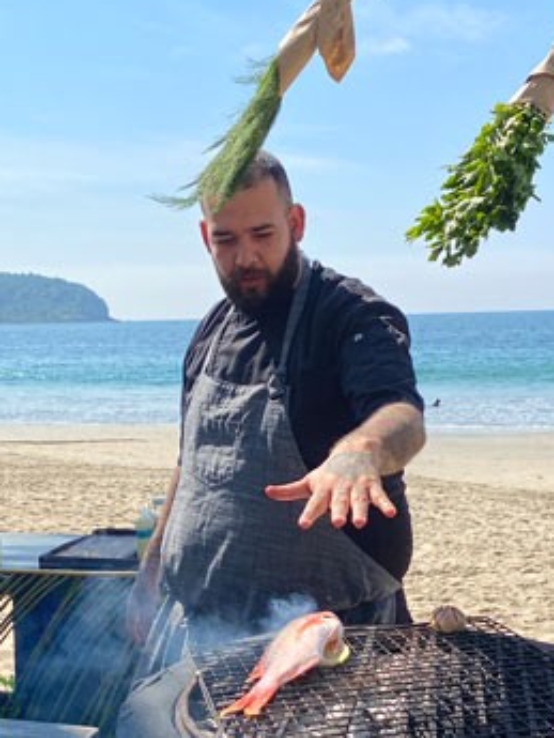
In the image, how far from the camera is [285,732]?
213 centimetres

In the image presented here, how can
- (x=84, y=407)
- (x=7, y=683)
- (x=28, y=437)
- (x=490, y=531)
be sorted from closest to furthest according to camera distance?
(x=7, y=683) < (x=490, y=531) < (x=28, y=437) < (x=84, y=407)

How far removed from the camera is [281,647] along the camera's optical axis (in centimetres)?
240

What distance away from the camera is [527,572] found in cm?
959

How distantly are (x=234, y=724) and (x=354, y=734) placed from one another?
28 centimetres

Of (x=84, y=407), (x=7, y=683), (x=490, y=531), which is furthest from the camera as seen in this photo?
(x=84, y=407)

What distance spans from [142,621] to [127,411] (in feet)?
98.3

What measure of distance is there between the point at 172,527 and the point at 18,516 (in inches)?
365

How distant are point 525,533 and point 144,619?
29.3 ft

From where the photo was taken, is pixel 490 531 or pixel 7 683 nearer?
pixel 7 683

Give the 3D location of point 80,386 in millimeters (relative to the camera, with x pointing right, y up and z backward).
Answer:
(-8706, -774, -43970)

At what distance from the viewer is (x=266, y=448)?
2.98 metres

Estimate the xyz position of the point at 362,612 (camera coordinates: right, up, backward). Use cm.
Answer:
(27, -76, -306)

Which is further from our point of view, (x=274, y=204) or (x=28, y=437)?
(x=28, y=437)

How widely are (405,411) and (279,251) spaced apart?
77 cm

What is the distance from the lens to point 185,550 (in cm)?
309

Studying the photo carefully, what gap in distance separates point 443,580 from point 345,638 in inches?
266

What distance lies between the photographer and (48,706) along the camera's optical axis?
4383 millimetres

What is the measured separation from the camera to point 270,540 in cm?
292

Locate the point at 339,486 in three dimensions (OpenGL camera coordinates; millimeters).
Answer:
(124, -237, -2000)

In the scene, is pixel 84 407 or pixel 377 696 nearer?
pixel 377 696

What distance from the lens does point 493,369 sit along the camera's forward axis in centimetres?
4832

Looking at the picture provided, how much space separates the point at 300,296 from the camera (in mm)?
3137
